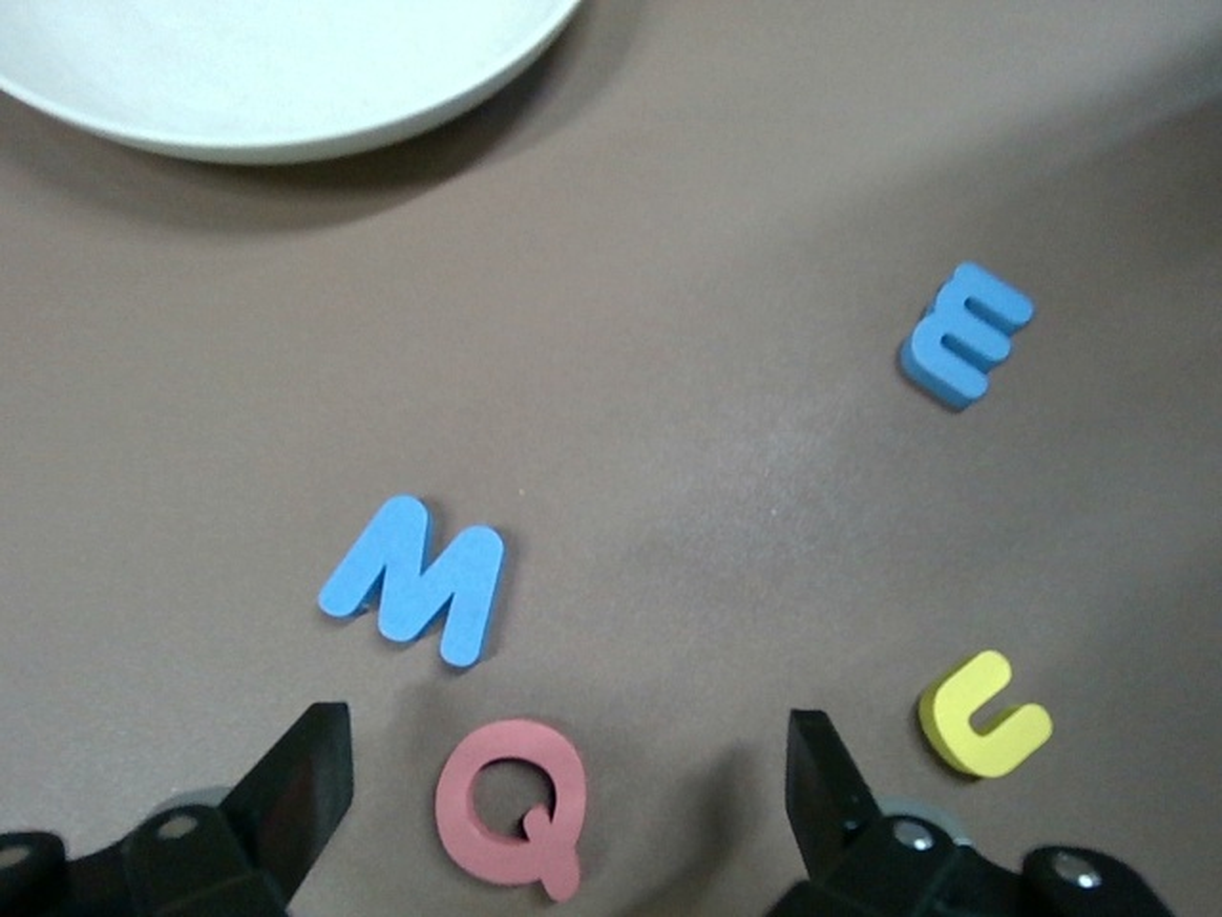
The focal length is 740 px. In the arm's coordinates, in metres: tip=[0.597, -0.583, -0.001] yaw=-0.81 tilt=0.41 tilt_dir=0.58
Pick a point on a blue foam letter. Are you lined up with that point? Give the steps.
Blue foam letter: pixel (388, 554)
Spot straight below the gripper: (570, 746)
Offset right in the picture ≈ -0.043 m
Offset up in the picture ≈ 0.042 m
Picture right, in the arm's axes = (cos(yaw), sin(yaw)) = (cos(-0.81), sin(-0.81)) = (0.689, -0.724)
Picture up, in the arm's axes = (-sin(yaw), cos(yaw)) = (0.724, 0.689)
Move = offset right × picture right + offset up × picture up = -0.043 × (0.689, -0.724) + 0.042 × (0.724, 0.689) = (0.001, 0.060) m
Target = tip + move = (0.597, -0.583) + (0.001, 0.060) = (0.598, -0.523) m
Length of the move = √(0.001² + 0.060²) = 0.060 m
Lined up (within 0.02 m)? 0.060 ≥ 0.02, so no
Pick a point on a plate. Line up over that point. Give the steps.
Plate: pixel (214, 81)
Spot straight below the gripper: (570, 746)
Offset right in the picture ≈ -0.103 m
Offset up in the picture ≈ 0.179 m
Picture right, in the arm's axes = (cos(yaw), sin(yaw)) = (cos(-0.81), sin(-0.81)) = (0.689, -0.724)
Picture up, in the arm's axes = (-sin(yaw), cos(yaw)) = (0.724, 0.689)
Move = offset right × picture right + offset up × picture up = -0.103 × (0.689, -0.724) + 0.179 × (0.724, 0.689) = (0.059, 0.198) m
Target = tip + move = (0.597, -0.583) + (0.059, 0.198) = (0.656, -0.385) m
Length of the move = √(0.059² + 0.198²) = 0.207 m
Already lined up (within 0.02 m)? 0.207 ≥ 0.02, so no
